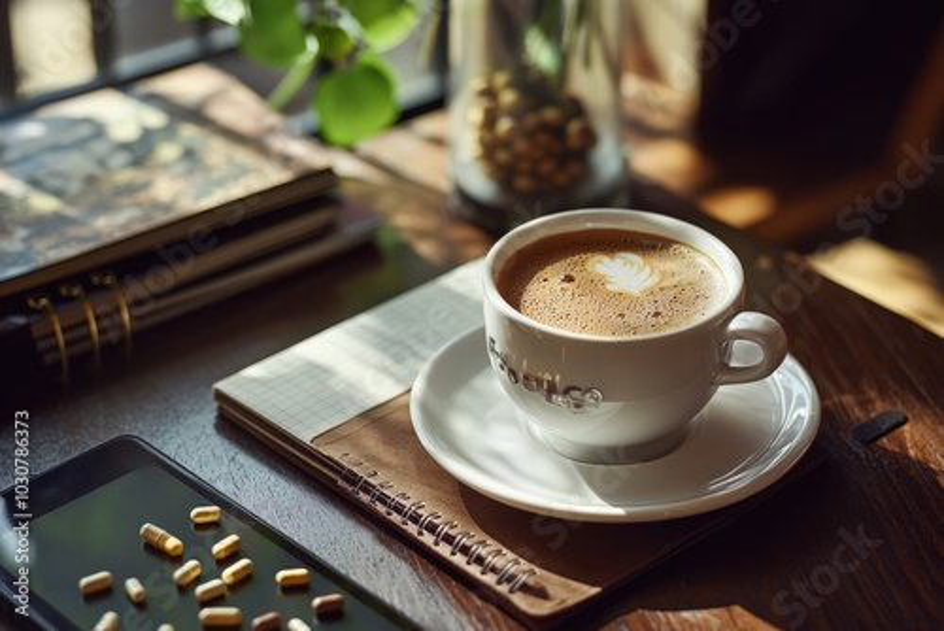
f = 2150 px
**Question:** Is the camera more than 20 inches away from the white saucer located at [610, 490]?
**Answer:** yes

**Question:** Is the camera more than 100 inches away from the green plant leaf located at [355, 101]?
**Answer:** no

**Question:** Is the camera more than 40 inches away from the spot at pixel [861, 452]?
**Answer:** no

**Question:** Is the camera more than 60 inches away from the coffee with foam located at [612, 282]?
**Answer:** no

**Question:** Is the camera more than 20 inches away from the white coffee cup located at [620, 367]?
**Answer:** yes

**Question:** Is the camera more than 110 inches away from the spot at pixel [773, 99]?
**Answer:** no

